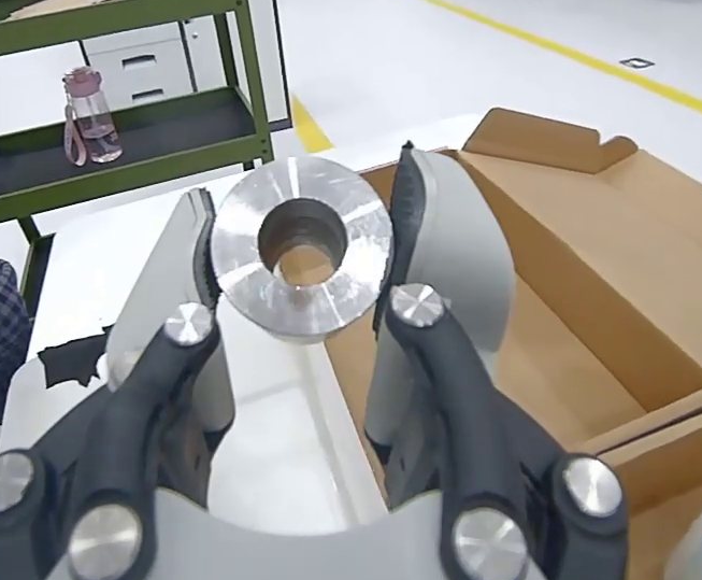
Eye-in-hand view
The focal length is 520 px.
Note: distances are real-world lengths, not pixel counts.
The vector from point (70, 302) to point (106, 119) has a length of 73 cm.
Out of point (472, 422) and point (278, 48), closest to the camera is point (472, 422).
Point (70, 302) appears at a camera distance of 52 cm.
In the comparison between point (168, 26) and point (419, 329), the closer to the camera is point (419, 329).
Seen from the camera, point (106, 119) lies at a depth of 108 cm.
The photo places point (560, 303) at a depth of 43 cm.
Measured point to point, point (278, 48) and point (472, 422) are 206 cm apart.
